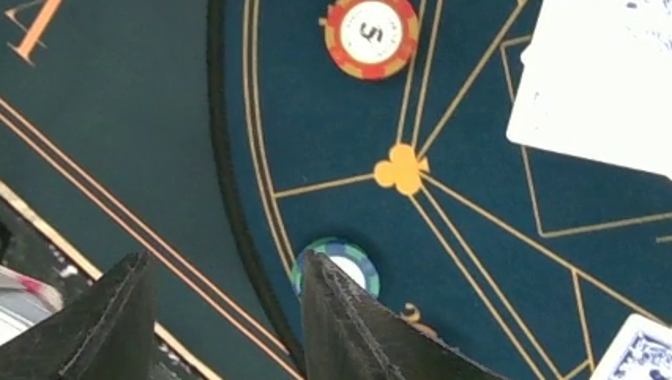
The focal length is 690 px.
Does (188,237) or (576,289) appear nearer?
(576,289)

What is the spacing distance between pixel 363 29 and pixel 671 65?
12.6 centimetres

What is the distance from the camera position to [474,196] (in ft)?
1.078

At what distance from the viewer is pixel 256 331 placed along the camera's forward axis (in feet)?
1.197

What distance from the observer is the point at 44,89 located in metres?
0.352

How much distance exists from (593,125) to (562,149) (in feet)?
0.052

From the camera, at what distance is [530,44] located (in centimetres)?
31.0

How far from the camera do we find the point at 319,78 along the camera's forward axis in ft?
1.073

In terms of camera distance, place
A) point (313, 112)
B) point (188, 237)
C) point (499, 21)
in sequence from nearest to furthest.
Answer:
point (499, 21) < point (313, 112) < point (188, 237)

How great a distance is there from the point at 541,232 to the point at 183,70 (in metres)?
0.186

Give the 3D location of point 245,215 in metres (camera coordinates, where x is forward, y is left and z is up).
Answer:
(0.348, 0.047, -0.013)

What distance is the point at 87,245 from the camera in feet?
1.213

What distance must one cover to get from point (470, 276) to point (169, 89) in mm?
174

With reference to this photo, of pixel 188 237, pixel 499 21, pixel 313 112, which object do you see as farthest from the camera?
pixel 188 237

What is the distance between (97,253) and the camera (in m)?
0.370

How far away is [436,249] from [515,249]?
0.115 feet

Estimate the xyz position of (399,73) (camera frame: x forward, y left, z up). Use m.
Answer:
(0.321, -0.028, 0.053)

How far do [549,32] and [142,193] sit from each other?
21.1 centimetres

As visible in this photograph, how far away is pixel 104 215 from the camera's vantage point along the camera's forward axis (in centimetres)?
36.4

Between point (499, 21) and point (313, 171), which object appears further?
point (313, 171)

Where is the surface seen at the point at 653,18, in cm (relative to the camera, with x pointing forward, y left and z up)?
(30.1, -12.8, 7.1)

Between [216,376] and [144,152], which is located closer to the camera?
[144,152]

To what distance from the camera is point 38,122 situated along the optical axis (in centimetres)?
35.7
